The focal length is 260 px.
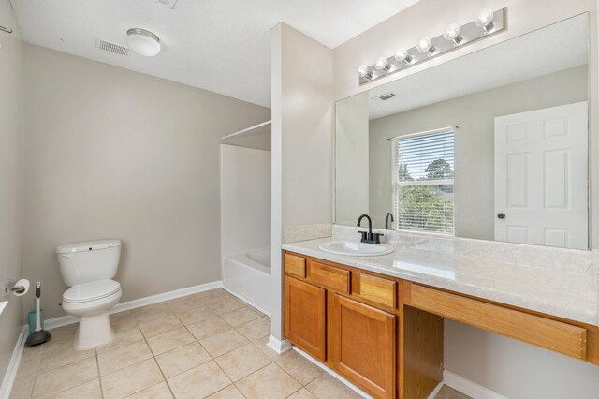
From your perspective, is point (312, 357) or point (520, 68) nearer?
point (520, 68)

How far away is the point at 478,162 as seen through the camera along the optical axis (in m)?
1.55

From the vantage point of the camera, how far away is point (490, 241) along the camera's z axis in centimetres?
148

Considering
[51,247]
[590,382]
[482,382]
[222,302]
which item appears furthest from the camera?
[222,302]

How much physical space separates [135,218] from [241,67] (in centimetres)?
192

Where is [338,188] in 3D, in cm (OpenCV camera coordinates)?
(34, -10, 232)

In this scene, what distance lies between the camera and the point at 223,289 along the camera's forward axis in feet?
10.7

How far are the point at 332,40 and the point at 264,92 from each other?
4.29ft

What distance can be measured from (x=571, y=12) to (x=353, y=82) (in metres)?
1.27

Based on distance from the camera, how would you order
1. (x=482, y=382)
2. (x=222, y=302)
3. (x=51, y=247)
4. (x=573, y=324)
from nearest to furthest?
(x=573, y=324)
(x=482, y=382)
(x=51, y=247)
(x=222, y=302)

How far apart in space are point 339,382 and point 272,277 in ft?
2.76

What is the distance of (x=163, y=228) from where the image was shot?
295 cm

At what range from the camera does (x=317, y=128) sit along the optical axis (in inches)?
88.0

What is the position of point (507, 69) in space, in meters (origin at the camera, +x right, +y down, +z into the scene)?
(1.15, -0.71, 1.45)

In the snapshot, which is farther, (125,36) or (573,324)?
(125,36)

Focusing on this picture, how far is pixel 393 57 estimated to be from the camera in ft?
6.22

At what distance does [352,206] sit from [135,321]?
2.28 metres

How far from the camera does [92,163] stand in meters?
2.52

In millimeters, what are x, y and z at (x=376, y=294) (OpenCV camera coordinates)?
(411, 506, 1398)

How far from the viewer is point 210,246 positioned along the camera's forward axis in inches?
129

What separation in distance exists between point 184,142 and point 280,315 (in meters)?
2.24

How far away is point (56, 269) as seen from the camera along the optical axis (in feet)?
7.72

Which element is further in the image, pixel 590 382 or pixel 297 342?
pixel 297 342
